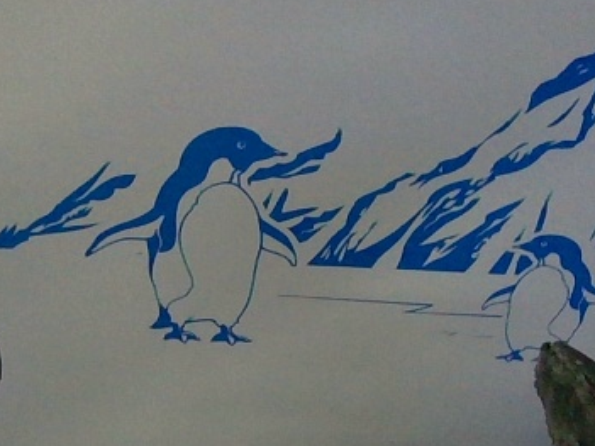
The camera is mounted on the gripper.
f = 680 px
Estimate how much forward motion is left before the fingertips draw level with the fridge @ (256,4). Use a full sentence.

For the fingertips to be even with the fridge @ (256,4), the arm must advance 200 millimetres.

